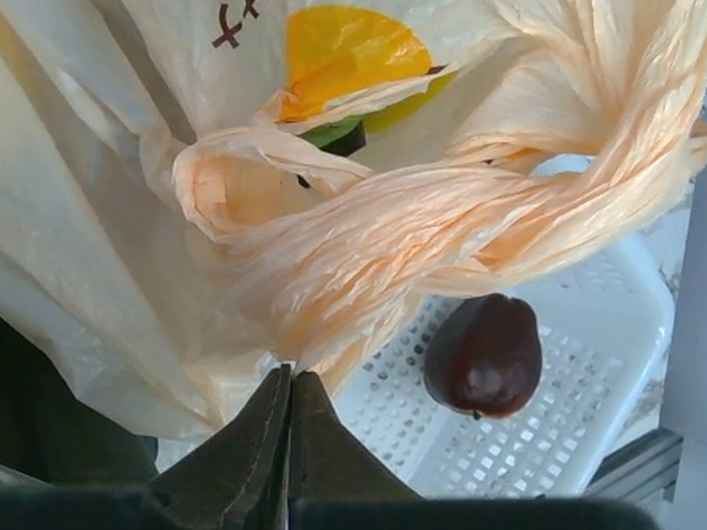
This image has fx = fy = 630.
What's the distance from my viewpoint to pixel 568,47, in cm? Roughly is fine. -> 15 centimeters
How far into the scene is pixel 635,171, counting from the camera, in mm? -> 148 millimeters
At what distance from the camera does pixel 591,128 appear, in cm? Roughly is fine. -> 16 centimeters
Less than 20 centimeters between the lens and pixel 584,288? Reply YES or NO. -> NO
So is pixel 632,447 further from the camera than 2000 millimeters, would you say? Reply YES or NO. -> NO
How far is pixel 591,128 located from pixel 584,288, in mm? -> 303 millimeters
